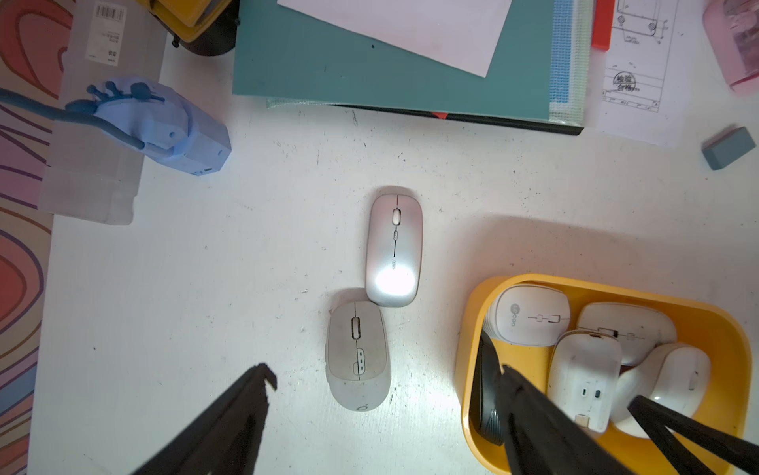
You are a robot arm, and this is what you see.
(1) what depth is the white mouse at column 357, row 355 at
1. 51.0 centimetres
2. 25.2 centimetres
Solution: 2
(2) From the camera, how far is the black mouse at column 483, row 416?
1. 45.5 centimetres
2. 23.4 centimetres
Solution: 2
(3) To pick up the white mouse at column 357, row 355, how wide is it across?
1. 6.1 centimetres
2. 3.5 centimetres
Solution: 1
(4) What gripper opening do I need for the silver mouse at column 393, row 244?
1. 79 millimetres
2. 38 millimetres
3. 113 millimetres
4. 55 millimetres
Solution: 4
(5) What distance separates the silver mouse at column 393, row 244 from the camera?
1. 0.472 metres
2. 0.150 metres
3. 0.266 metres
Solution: 3
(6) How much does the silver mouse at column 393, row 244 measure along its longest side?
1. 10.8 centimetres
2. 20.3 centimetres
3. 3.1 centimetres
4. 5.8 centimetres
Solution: 1
